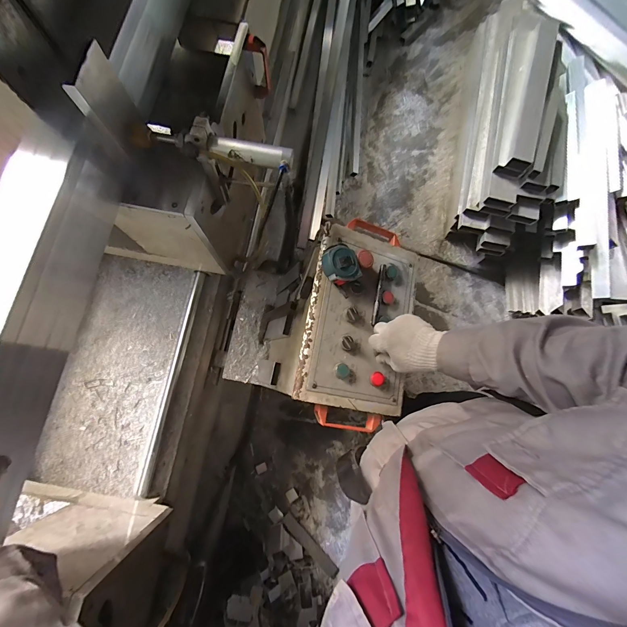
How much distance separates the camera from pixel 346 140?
155.7 cm

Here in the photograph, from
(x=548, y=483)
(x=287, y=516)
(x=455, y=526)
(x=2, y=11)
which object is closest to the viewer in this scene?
(x=548, y=483)

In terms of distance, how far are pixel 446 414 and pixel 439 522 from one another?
0.245 meters

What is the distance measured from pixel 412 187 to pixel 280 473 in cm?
143.0

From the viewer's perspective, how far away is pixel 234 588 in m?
0.993

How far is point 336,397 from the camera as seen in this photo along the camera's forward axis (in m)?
0.588

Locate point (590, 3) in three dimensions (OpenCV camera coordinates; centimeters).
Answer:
(142.9, -160.0, 164.2)

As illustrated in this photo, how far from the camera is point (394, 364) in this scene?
555 millimetres

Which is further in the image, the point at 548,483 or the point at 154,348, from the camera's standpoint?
the point at 154,348

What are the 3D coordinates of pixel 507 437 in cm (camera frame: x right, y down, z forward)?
(15.6, 10.0, 25.6)

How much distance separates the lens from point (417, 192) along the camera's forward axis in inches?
61.16

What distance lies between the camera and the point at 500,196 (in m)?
1.135

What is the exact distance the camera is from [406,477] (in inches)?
10.91

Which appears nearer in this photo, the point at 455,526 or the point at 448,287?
the point at 455,526

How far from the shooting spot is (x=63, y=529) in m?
0.577

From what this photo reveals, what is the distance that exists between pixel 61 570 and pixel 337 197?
57.78 inches

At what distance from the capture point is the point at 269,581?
1.081 m

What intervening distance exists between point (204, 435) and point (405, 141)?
5.401ft

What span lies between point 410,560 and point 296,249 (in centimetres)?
123.9

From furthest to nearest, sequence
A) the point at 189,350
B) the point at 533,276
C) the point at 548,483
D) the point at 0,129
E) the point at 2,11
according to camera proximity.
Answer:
the point at 533,276, the point at 189,350, the point at 0,129, the point at 2,11, the point at 548,483

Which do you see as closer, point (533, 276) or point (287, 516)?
point (287, 516)

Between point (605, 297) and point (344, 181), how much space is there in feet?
3.754

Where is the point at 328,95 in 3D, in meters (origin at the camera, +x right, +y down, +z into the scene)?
(0.064, -0.954, 1.392)
